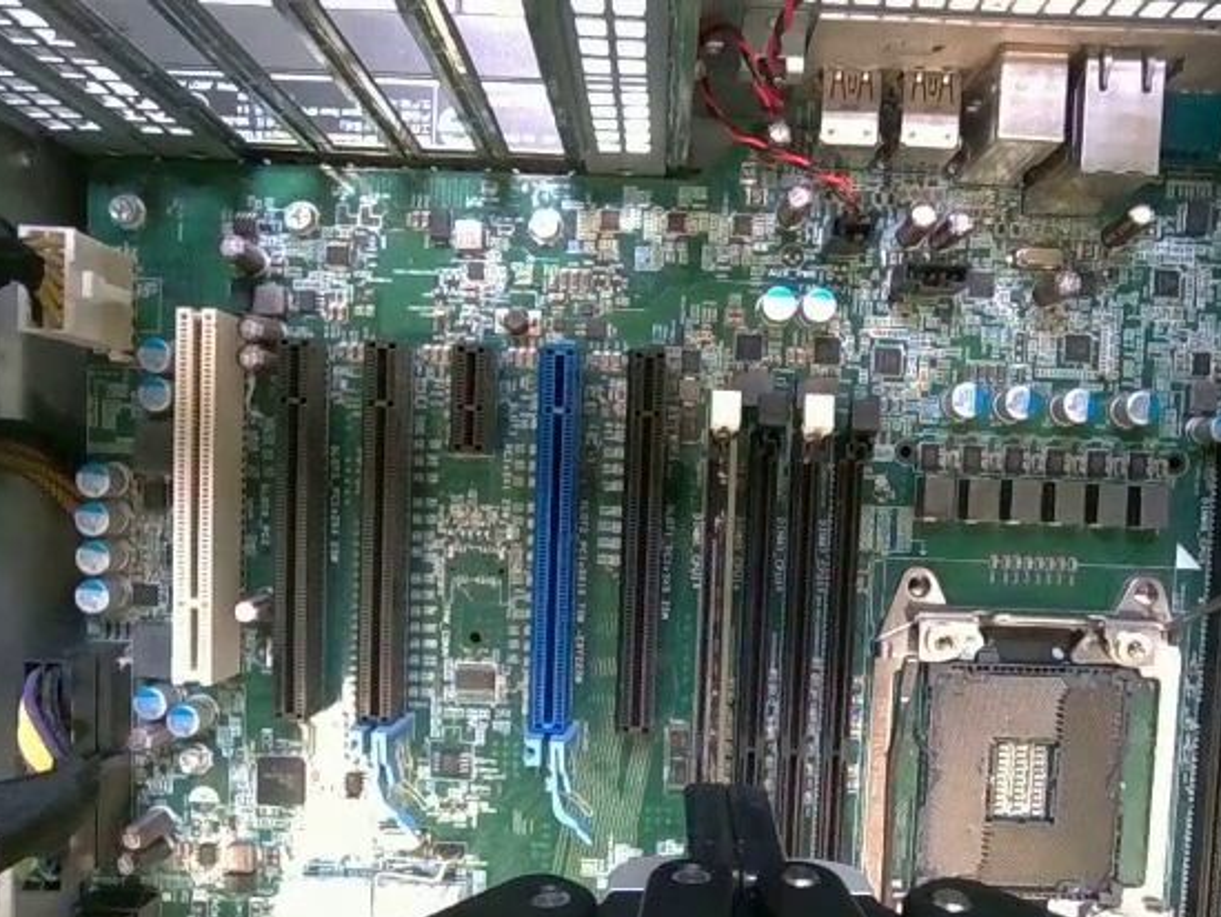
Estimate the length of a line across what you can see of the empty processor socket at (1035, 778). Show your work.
Real span: about 4.9 cm
Edges: (925, 770), (1119, 785)
Apparent span = sqrt((1119 - 925)^2 + (785 - 770)^2) = 195 px
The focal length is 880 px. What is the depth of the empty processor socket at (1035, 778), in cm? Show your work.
Distance from the camera = focal length * real span / apparent span = 880 * 4.9 / 195 = 22.1 cm
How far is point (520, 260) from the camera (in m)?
0.208
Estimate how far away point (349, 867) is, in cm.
21.6
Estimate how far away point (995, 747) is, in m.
0.212
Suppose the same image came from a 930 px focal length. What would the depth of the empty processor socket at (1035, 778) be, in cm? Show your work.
Distance from the camera = focal length * real span / apparent span = 930 * 4.9 / 195 = 23.4 cm
